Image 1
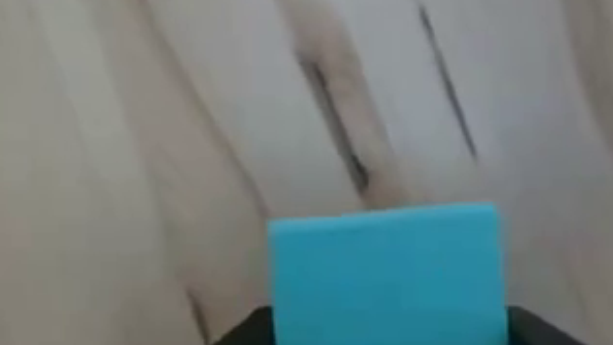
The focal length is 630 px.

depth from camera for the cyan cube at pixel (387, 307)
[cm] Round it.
9

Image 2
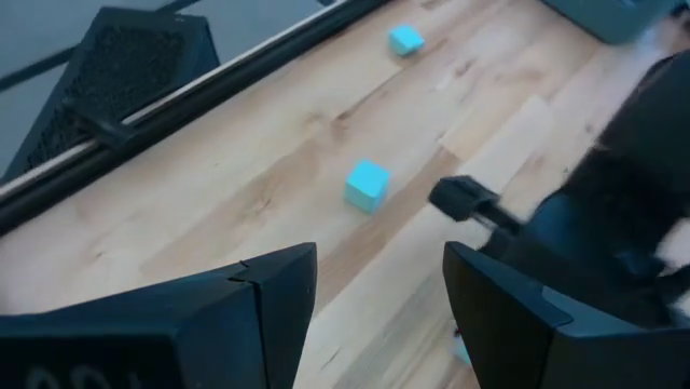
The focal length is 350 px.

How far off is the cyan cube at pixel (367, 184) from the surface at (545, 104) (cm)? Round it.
26

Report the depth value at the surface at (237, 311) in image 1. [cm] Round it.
11

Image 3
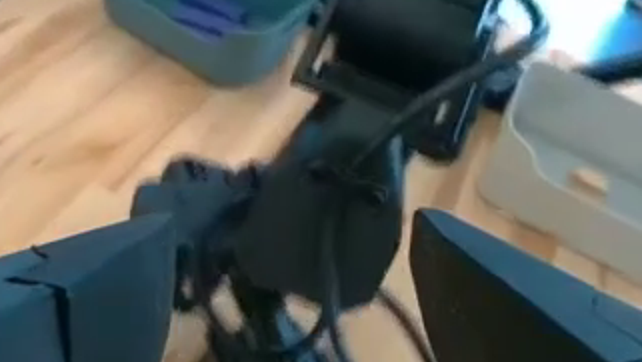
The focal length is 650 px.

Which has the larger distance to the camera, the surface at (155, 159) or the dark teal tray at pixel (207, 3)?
dark teal tray at pixel (207, 3)

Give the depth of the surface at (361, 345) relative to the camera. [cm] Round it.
46

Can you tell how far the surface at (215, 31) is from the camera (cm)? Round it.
63

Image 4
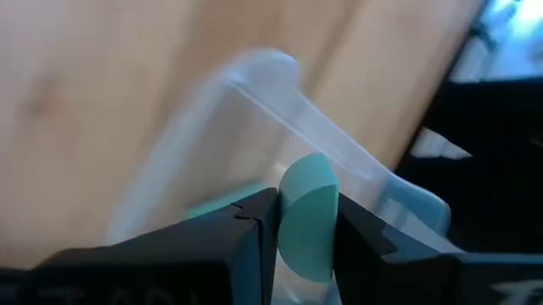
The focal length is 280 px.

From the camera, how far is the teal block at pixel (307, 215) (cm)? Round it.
8

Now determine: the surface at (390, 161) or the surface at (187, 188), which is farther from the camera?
surface at (390, 161)

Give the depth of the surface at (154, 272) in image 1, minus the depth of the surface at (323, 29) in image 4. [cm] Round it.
-8

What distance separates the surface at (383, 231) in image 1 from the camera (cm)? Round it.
9

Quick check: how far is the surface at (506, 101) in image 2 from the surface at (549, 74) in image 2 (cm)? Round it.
8

